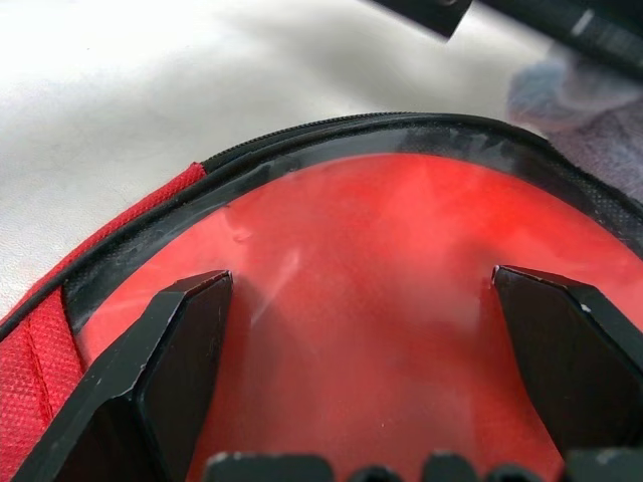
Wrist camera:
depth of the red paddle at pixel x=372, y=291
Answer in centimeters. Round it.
Roughly 10 cm from the viewpoint.
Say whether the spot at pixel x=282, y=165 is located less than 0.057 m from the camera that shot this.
No
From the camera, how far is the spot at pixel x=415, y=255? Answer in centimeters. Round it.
The spot at pixel x=415, y=255 sits about 11 cm away.
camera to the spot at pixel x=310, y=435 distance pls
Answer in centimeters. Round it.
9 cm or so.
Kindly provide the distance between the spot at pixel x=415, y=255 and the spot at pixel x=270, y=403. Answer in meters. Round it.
Just about 0.05 m.
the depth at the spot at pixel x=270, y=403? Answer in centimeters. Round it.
9 cm or so.
